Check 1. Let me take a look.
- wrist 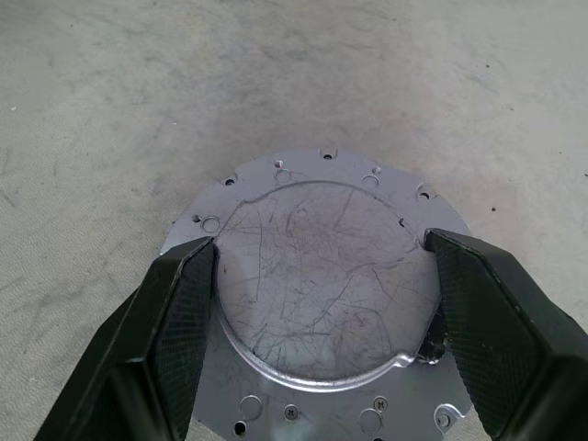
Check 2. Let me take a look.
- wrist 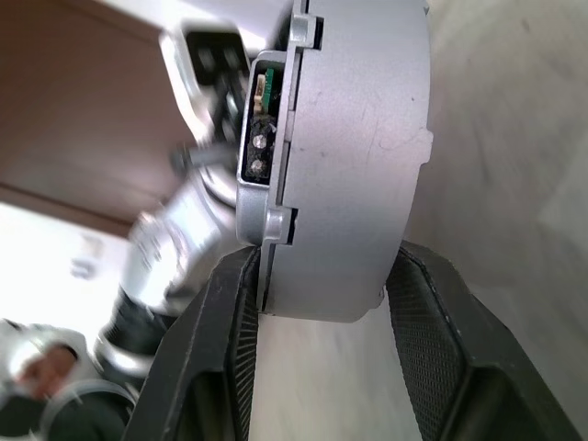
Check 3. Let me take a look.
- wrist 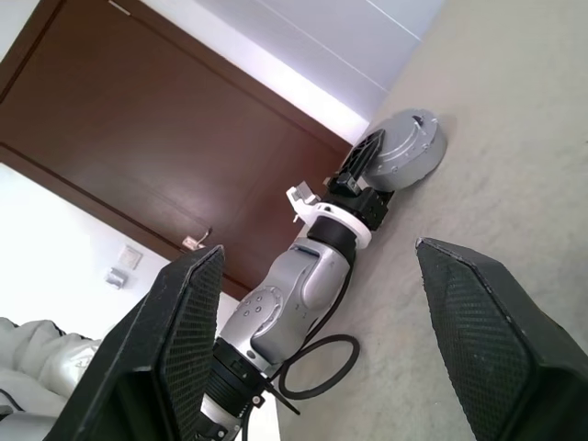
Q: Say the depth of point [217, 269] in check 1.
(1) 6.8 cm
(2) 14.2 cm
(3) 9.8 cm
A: (3) 9.8 cm
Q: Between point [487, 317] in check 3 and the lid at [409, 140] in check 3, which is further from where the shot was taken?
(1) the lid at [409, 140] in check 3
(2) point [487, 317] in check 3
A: (1) the lid at [409, 140] in check 3
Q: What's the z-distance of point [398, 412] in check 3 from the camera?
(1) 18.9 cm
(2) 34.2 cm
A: (1) 18.9 cm
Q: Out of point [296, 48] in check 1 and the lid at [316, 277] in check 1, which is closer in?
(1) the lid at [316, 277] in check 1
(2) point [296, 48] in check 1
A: (1) the lid at [316, 277] in check 1
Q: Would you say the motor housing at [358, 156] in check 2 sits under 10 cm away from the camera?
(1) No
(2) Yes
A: (2) Yes
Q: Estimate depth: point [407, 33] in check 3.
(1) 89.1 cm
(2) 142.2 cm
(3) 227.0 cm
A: (1) 89.1 cm
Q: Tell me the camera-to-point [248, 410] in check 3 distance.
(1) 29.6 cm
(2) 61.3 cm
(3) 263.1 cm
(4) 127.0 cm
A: (1) 29.6 cm
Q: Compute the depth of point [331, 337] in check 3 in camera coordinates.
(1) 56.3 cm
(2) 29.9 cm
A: (2) 29.9 cm
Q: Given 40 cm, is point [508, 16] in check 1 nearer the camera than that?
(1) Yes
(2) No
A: (1) Yes
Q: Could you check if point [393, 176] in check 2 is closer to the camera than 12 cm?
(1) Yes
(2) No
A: (1) Yes
